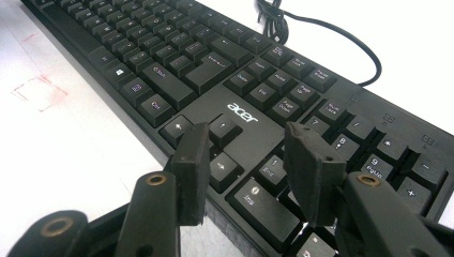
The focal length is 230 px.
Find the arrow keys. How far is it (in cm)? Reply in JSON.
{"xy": [223, 129], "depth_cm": 14.1}
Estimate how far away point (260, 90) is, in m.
0.158
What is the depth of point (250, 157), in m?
0.133
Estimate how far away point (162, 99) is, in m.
0.157
